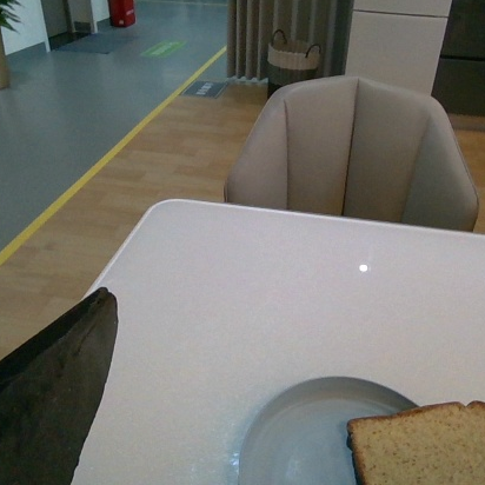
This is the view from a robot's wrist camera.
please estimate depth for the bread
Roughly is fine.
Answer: 392 mm
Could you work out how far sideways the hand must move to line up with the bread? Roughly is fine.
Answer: 141 mm to the right
